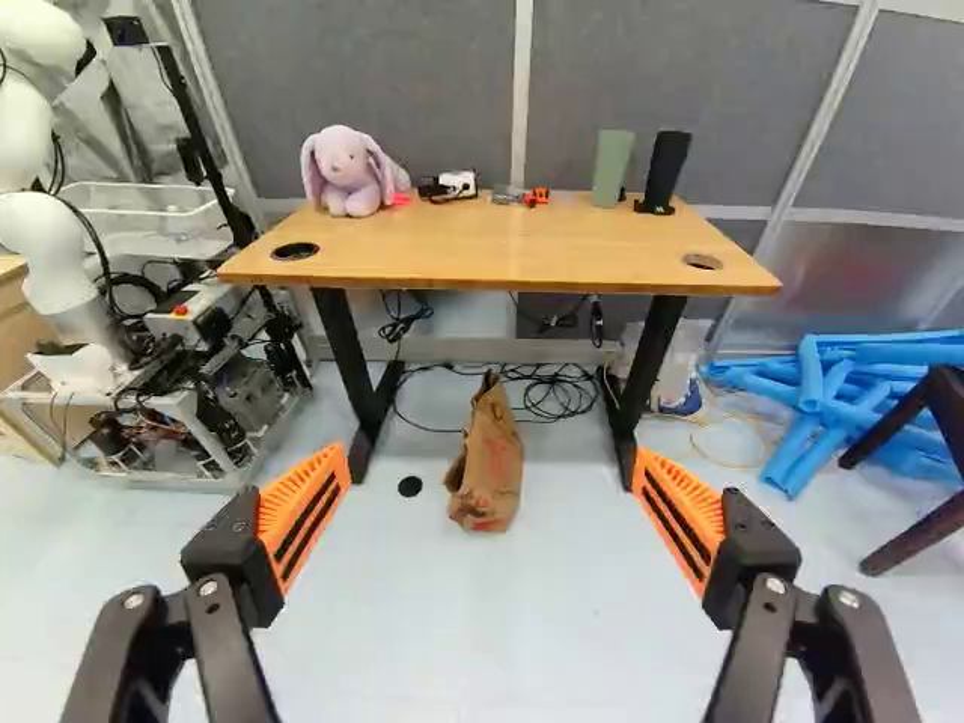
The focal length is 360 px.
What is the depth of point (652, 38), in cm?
91.2
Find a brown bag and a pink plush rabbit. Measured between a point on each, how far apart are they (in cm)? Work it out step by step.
Brown bag: at (484, 481), depth: about 88.0 cm
Pink plush rabbit: at (350, 173), depth: about 84.4 cm
Offset in the image plane: about 80.0 cm
Depth offset = 88.0 - 84.4 = 3.6 cm
Straight-line distance = sqrt(offset in the image plane^2 + depth offset^2) = sqrt(80.0^2 + 3.6^2) = 80.1 cm
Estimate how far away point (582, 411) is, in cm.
138.6
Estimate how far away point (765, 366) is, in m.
1.394
